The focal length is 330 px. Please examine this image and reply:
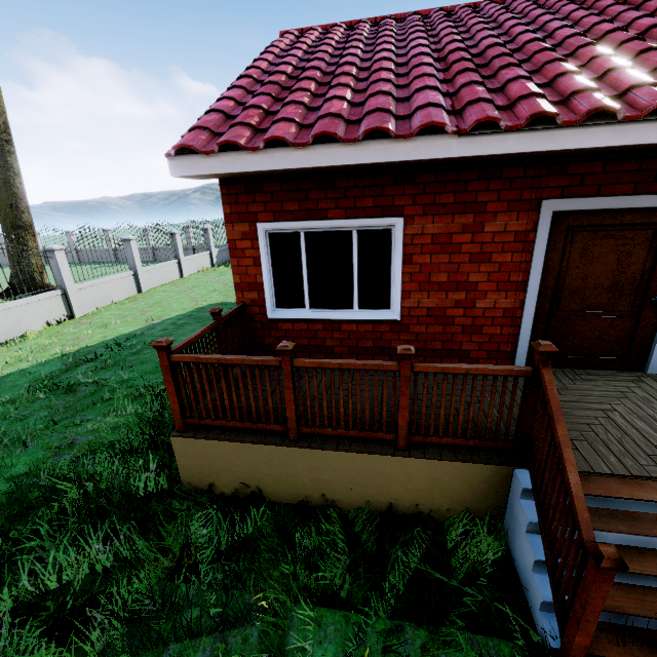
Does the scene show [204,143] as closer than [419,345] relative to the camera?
Yes

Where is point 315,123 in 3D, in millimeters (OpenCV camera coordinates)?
(-151, -2412, 3869)

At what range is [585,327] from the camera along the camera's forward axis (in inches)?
173

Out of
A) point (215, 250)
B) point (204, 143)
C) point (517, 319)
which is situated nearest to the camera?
point (204, 143)

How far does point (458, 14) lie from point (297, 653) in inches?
394

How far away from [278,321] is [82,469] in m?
3.24

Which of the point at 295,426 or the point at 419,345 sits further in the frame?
the point at 419,345

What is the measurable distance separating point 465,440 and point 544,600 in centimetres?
119

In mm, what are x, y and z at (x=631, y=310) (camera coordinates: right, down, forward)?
(3921, -232, 4246)

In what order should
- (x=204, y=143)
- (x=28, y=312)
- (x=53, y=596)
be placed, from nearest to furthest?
(x=53, y=596) → (x=204, y=143) → (x=28, y=312)

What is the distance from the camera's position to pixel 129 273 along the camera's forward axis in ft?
44.0

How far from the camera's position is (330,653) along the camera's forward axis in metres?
2.38

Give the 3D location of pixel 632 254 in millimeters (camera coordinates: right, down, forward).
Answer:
(3728, -912, 4023)

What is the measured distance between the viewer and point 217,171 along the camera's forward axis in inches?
153

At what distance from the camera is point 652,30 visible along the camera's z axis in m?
4.26

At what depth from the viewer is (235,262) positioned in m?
4.90

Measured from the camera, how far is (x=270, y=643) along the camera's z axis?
246 centimetres

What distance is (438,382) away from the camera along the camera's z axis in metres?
4.41

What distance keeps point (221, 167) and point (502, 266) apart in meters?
3.71

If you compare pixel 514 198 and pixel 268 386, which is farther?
pixel 514 198

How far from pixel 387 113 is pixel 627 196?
9.51ft

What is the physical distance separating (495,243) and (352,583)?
4.10 m

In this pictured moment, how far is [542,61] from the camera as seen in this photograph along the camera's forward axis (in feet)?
13.2
